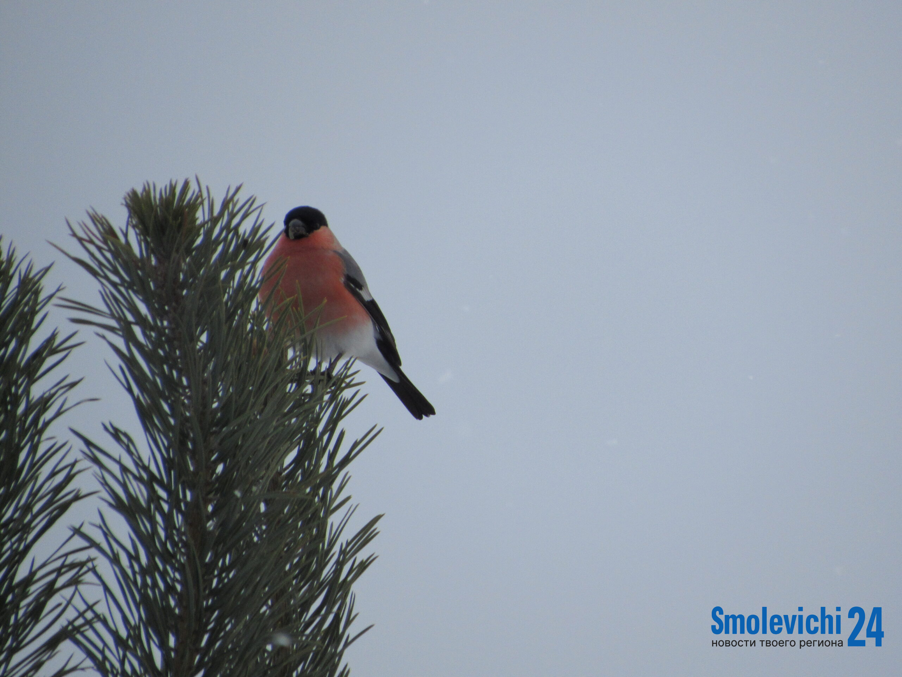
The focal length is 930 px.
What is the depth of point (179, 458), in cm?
25.6
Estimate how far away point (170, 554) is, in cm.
25.3
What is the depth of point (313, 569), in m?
0.27
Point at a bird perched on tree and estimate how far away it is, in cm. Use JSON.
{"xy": [334, 300], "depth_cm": 52.9}
